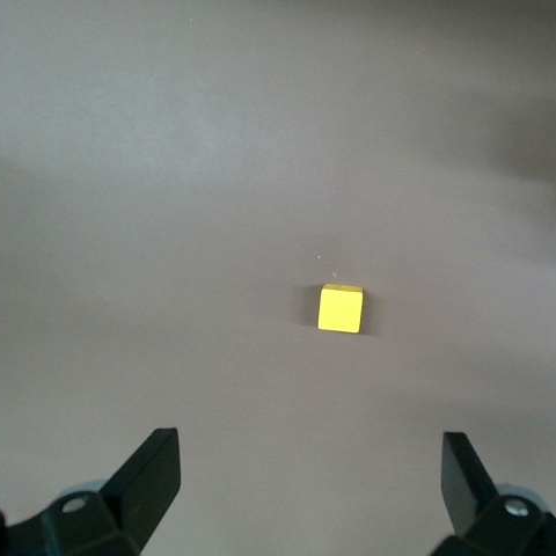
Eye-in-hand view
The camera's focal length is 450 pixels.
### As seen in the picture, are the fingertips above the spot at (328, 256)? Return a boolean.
false

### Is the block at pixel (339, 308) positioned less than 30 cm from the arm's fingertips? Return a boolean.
false

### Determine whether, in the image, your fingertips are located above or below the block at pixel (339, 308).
below

